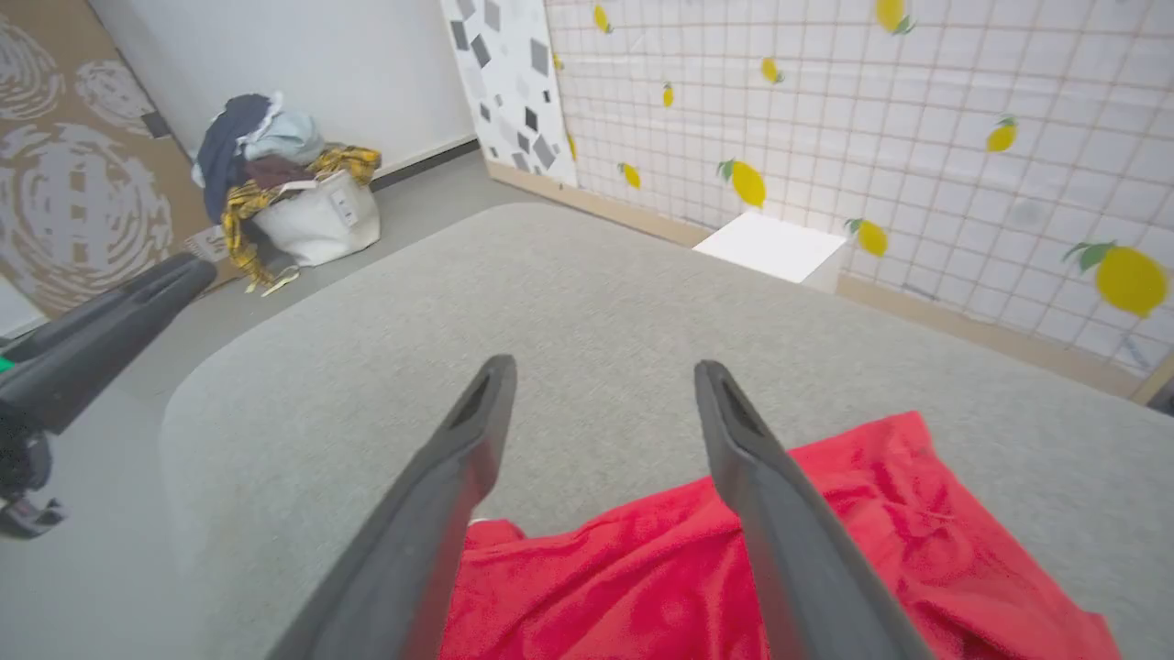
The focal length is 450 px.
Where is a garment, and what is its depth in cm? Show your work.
Position in the image: (246, 108)
Endpoints: (205, 209), (245, 94)
Size in the image = sqrt((245 - 205)^2 + (209 - 94)^2) = 122 px
Real size: about 35.0 cm
Distance from the camera = focal length * real size / size in the image = 450 * 35.0 / 122 = 129.1 cm
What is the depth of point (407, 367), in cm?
39.7
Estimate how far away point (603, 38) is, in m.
1.00
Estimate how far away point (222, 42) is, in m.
1.36
